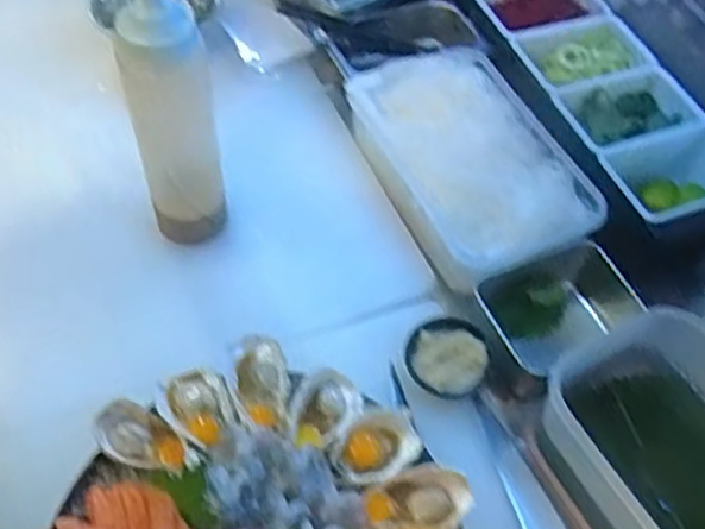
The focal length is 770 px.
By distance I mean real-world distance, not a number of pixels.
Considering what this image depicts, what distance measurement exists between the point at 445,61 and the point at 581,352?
0.35m

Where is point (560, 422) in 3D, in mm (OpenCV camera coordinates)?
(166, 126, 609)

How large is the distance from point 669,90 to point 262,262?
0.47 meters

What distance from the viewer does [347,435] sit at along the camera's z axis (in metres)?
0.56

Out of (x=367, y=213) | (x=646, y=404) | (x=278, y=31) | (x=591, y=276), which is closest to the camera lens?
(x=646, y=404)

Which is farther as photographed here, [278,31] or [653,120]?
[278,31]

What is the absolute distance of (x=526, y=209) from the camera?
0.71 m

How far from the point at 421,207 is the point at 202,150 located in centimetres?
21.2

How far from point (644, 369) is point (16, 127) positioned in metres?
0.73

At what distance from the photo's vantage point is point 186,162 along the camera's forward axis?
679 millimetres

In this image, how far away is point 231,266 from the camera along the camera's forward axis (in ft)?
2.75

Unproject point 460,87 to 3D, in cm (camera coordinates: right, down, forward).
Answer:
(10.9, -17.8, 77.3)

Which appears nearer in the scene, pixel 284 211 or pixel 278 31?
pixel 284 211

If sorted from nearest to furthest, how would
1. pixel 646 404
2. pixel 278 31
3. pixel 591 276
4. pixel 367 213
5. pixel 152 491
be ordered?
pixel 152 491 < pixel 646 404 < pixel 591 276 < pixel 367 213 < pixel 278 31

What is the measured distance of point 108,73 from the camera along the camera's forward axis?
84.2 cm

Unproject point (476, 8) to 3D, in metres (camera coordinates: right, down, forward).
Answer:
(0.145, -0.300, 0.906)

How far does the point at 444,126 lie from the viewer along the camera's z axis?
0.76 m

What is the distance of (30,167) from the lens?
2.910 feet

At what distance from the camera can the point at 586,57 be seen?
33.21 inches

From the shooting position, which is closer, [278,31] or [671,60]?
[671,60]

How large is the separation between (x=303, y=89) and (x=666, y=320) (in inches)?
18.88

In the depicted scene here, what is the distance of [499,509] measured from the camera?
2.058 ft

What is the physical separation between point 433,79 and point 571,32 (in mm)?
186
